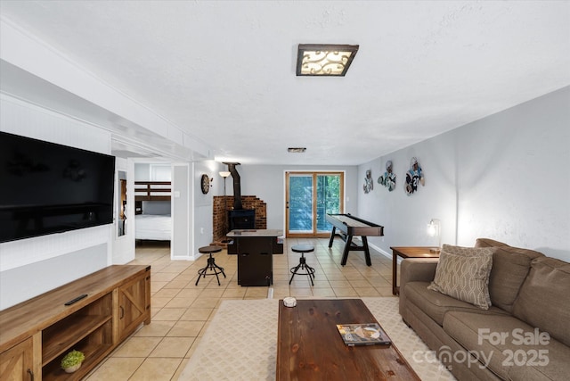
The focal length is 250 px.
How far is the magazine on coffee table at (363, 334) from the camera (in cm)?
179.6
